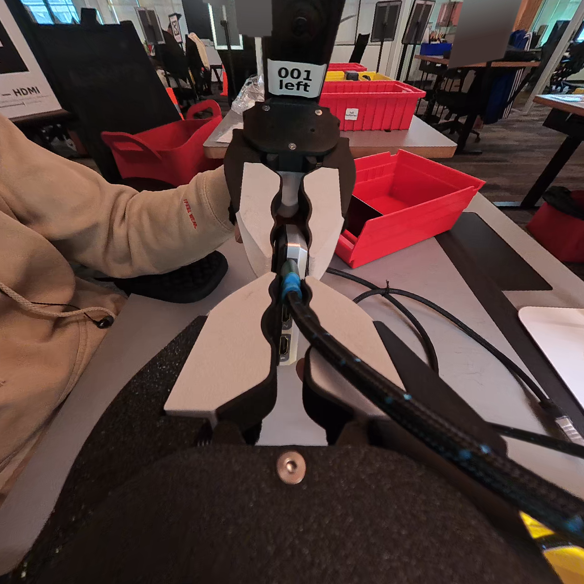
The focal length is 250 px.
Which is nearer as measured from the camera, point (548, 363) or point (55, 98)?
point (548, 363)

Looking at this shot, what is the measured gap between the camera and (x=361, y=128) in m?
0.84

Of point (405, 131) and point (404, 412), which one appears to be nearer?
point (404, 412)

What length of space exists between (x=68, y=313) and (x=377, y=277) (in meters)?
0.45

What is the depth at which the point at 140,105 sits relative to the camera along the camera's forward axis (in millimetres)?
967

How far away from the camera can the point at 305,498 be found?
1.78 inches

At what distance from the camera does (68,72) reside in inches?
31.07

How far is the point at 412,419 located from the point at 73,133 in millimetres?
4525

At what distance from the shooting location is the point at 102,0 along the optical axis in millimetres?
4506

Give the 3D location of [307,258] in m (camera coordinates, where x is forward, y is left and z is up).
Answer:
(0.157, -0.010, 0.021)

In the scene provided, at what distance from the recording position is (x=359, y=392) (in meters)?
0.07

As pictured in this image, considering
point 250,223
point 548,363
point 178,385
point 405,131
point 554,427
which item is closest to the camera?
point 178,385

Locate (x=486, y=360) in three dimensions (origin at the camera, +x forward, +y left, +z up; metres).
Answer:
(0.320, -0.251, -0.088)

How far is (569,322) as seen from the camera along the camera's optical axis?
1.167 feet

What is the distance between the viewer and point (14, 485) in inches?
9.11

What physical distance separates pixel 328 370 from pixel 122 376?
12.94 inches

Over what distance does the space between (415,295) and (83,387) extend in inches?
18.04

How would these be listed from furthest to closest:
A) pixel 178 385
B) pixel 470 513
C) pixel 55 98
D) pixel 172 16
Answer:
1. pixel 172 16
2. pixel 55 98
3. pixel 178 385
4. pixel 470 513

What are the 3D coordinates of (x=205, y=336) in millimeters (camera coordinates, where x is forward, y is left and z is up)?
(85, 30, -15)

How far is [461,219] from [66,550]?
0.70 m

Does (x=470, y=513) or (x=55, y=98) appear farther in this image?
(x=55, y=98)

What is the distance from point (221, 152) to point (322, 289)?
0.78 meters

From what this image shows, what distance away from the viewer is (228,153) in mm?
178
